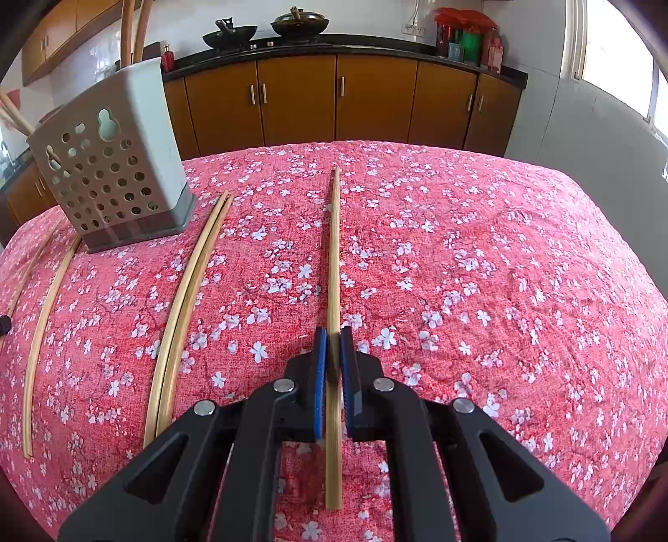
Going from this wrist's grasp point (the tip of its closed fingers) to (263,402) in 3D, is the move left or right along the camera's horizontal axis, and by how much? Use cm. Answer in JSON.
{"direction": "left", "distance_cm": 2.1}

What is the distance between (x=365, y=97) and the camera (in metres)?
1.062

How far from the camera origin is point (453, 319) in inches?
5.23

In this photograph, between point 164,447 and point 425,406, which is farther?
point 425,406

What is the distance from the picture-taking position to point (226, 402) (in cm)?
10.3

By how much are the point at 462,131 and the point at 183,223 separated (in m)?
1.559

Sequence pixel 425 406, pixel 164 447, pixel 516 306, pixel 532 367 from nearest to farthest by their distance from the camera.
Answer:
pixel 164 447
pixel 425 406
pixel 532 367
pixel 516 306

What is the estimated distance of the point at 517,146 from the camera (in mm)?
1184

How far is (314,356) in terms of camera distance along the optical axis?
89mm

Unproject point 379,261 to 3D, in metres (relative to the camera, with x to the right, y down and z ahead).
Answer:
(0.029, -0.006, 0.163)

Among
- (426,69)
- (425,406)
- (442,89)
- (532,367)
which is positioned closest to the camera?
(425,406)

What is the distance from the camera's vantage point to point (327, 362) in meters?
0.110

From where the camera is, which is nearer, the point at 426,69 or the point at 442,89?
the point at 426,69

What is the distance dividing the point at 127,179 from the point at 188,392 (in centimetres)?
15.2

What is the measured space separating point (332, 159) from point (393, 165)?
66 mm

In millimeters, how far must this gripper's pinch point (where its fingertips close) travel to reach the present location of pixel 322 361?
43

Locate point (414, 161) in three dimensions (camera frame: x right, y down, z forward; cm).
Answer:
(9.3, -12.6, 26.7)

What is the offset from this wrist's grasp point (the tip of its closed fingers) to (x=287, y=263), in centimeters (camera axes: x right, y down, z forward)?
(-3.0, -4.1, 3.1)

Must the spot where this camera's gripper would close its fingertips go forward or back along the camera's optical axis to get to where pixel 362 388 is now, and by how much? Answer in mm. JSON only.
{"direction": "back", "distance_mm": 56}

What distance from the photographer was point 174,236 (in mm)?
180

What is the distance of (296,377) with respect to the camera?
0.264 feet

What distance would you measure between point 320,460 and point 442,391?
0.065 m

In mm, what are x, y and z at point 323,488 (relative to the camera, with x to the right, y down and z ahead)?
(-4, 91, 79)

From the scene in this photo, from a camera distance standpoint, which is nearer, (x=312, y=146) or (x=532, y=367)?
(x=532, y=367)

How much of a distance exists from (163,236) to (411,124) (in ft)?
4.537

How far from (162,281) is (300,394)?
134 millimetres

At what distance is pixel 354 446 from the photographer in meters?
0.092
